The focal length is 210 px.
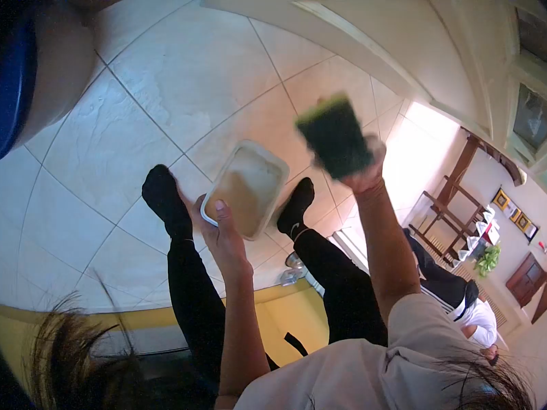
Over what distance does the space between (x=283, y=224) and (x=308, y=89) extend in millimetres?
487

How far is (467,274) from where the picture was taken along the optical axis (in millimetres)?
1494

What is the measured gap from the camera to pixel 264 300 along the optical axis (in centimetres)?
107.5

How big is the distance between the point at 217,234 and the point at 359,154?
20.7 centimetres

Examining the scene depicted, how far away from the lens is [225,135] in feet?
1.735

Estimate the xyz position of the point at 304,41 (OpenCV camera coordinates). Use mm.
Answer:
(70, -432, 427)

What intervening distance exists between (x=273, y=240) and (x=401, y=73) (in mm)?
777

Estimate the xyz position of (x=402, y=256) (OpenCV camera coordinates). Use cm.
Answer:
(20.4, 8.3, 28.2)

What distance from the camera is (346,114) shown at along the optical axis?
0.204 m

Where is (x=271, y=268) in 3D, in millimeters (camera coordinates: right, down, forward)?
(-14, 321, 1042)

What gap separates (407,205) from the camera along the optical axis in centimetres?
147.9

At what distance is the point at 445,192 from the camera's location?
5.276ft

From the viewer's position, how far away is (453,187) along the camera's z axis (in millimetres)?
1524

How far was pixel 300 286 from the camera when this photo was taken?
1.168 metres

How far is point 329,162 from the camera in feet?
0.846
